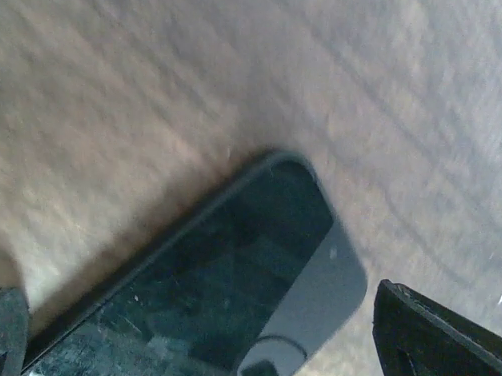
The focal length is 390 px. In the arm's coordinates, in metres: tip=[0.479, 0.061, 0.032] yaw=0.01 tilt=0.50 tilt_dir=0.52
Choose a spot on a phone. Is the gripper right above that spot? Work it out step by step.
Phone: at (220, 310)
Going straight down, the gripper lands at: (175, 282)
Gap right in the picture ≈ 0.014 m
Gap up in the picture ≈ -0.012 m
Picture right, in the arm's axes = (cos(yaw), sin(yaw)) = (cos(0.01), sin(0.01)) = (1.000, 0.010)
Picture up, in the arm's axes = (-sin(yaw), cos(yaw)) = (-0.010, 1.000)
Move = gap right × picture right + gap up × picture up = 0.014 × (1.000, 0.010) + (-0.012) × (-0.010, 1.000) = (0.014, -0.012) m
Goal = tip + move = (0.479, 0.061) + (0.014, -0.012) = (0.493, 0.049) m
Distance to move = √(0.014² + (-0.012)²) = 0.018 m
Lined up (within 0.02 m)? 0.018 < 0.02, so yes
